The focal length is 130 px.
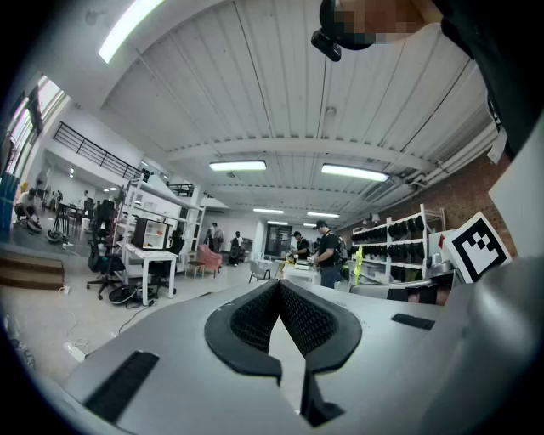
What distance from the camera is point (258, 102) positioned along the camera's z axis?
1305mm

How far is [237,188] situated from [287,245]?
3.36 m

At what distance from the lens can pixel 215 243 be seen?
509.4 cm

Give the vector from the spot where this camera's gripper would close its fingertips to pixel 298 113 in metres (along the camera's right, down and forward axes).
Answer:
(0.311, -1.416, 1.303)

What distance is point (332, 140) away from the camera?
172.3cm

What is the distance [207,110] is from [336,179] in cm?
293.5

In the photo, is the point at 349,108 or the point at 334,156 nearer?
the point at 349,108

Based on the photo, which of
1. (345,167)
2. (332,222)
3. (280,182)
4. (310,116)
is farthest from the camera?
(332,222)

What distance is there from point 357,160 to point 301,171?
1.20 metres

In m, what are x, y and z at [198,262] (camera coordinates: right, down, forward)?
(-1.925, 1.157, 2.881)

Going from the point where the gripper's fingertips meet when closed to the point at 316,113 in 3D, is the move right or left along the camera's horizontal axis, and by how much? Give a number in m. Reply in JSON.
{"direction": "right", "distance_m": 0.540}

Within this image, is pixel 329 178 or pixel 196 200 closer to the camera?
pixel 329 178

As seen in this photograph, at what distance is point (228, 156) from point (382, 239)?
404.1 cm

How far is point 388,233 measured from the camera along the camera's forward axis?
2.27 m

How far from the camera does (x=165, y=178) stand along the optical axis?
7.09 meters

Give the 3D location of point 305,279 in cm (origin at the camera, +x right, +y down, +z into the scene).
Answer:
(57.0, 115.3, 219.4)

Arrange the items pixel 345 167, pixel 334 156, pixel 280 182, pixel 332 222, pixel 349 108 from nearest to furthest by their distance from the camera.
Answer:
pixel 349 108 → pixel 345 167 → pixel 334 156 → pixel 280 182 → pixel 332 222

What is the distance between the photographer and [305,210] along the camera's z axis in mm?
5324

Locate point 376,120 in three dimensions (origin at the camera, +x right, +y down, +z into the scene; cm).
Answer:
(135.8, -128.2, 118.8)

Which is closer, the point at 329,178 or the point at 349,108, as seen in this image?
the point at 349,108

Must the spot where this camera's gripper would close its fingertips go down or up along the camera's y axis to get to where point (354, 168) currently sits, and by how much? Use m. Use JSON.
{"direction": "up", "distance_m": 0.807}

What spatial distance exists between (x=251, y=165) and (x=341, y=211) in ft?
14.39

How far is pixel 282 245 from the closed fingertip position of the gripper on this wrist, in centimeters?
583.7

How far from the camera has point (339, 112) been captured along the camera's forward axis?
4.154 feet

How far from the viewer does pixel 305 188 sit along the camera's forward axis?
11.799 ft

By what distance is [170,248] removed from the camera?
191.6cm

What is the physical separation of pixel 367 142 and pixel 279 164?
1723mm
